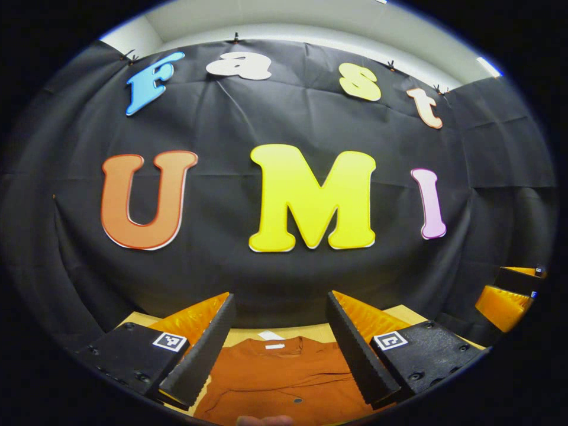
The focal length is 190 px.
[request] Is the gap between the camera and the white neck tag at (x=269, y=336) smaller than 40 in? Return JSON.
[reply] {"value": true}
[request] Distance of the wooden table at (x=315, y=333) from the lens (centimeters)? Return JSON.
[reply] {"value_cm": 53.3}
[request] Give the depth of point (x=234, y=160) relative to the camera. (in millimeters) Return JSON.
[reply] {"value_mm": 483}
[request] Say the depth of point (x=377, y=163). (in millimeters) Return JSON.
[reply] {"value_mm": 550}
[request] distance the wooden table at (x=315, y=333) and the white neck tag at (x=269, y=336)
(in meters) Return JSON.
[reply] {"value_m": 0.160}
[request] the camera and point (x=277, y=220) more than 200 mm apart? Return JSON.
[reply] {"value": true}
